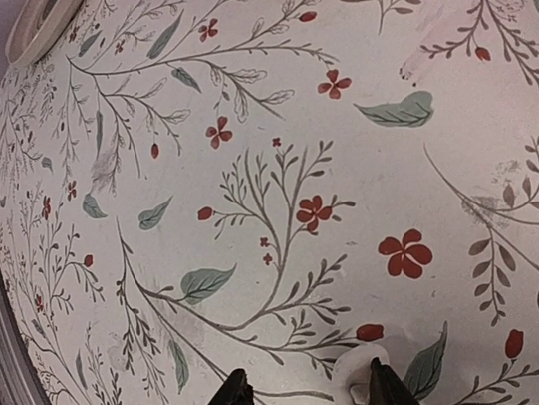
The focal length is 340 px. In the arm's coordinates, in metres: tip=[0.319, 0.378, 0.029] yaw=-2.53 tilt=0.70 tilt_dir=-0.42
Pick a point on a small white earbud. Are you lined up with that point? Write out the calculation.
Small white earbud: at (355, 378)
Spot straight below the gripper: (332, 363)
Gap right in the picture ≈ 0.009 m
Gap up in the picture ≈ -0.005 m
Picture right, in the arm's axes = (cos(yaw), sin(yaw)) = (cos(-2.53), sin(-2.53)) = (-0.819, -0.574)
Picture up, in the arm's axes = (-sin(yaw), cos(yaw)) = (0.574, -0.819)
Move = gap right × picture right + gap up × picture up = 0.009 × (-0.819, -0.574) + (-0.005) × (0.574, -0.819) = (-0.010, -0.001) m
Target = tip + move = (0.319, 0.378) + (-0.010, -0.001) = (0.309, 0.377) m
Length of the move = √((-0.010)² + (-0.001)²) = 0.010 m
Lined up (within 0.02 m)? 0.010 < 0.02, so yes
